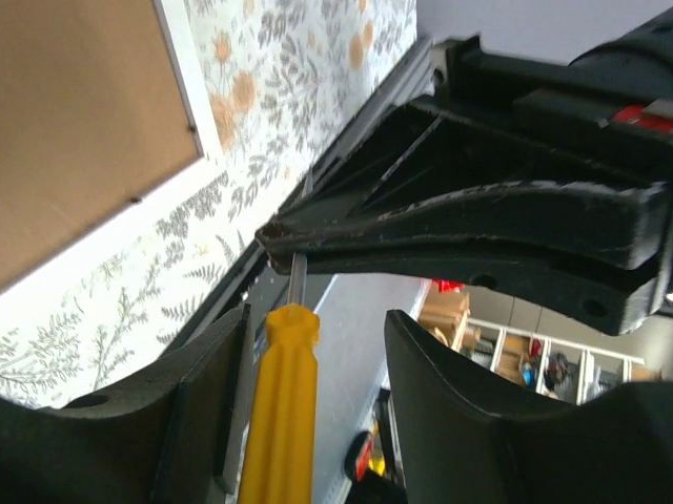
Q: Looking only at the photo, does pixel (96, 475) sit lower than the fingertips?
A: yes
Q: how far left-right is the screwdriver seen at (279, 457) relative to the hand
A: left 0.008 metres
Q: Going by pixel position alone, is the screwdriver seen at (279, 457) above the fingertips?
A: no
